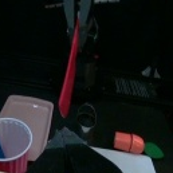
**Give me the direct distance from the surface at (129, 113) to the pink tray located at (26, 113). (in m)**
0.355 metres

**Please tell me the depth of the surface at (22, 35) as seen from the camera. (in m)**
0.886 metres

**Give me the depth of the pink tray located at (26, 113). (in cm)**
62.5 centimetres

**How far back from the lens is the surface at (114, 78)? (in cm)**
91.6 centimetres

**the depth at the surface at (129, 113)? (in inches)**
29.2 inches

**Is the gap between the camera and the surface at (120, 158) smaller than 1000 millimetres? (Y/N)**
Y

